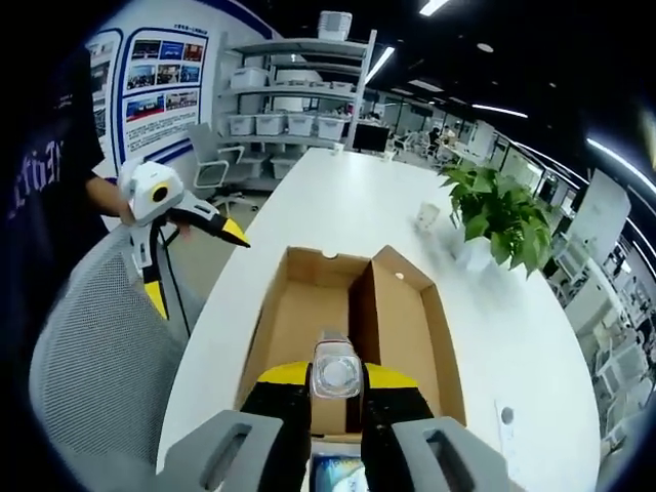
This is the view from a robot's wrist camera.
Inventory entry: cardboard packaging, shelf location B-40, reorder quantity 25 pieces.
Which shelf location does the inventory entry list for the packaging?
Shelf location B-40
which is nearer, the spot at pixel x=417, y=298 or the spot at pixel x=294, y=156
spot at pixel x=417, y=298
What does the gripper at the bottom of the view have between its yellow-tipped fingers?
A clear, shiny object with a rounded end
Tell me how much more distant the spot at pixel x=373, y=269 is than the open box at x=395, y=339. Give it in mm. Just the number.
80
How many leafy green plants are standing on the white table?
There is one leafy green plant on the table.
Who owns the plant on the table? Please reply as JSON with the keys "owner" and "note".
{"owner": null, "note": "The photo can't show who owns the plant."}
